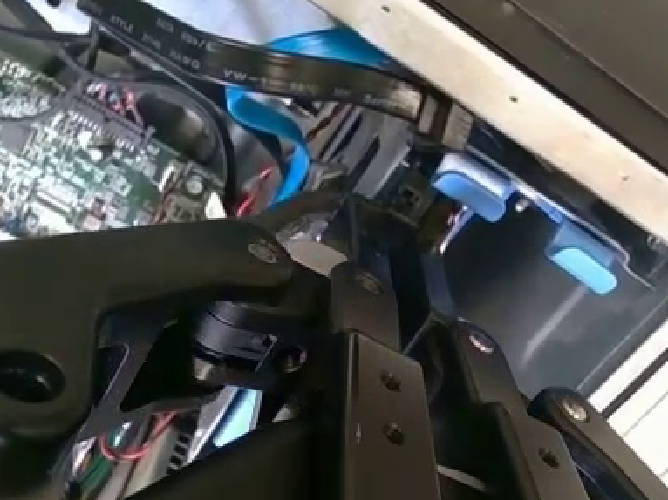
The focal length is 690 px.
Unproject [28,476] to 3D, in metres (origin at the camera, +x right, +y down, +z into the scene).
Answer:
(-0.030, 0.023, 0.069)

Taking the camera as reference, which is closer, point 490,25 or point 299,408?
point 299,408

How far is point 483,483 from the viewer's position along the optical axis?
0.091 metres

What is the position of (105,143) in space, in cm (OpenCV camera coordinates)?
(-9.4, -4.4, 28.9)

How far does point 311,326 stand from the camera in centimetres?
11.4

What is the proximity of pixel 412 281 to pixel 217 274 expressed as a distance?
2.04 inches

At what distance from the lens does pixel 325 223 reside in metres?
0.152

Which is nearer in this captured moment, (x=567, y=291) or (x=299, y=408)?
(x=299, y=408)

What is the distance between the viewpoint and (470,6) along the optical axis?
119mm

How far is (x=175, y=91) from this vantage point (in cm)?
27.5

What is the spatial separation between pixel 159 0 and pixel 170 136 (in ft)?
0.350

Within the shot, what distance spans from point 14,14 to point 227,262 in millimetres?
221

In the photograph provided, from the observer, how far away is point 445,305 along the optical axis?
13.4 centimetres

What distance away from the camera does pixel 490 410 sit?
0.100 metres

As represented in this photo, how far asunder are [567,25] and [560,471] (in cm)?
7.5

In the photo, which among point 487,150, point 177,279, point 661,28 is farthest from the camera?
point 487,150

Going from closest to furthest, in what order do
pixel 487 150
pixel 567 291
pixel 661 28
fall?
pixel 661 28 → pixel 487 150 → pixel 567 291

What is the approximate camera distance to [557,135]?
129 millimetres

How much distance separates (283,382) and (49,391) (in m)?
0.048

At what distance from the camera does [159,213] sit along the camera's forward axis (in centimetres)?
30.3

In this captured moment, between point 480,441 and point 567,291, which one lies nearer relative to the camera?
point 480,441

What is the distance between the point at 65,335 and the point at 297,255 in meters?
0.055

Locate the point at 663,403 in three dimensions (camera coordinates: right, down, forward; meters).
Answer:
(0.174, 0.081, 0.354)
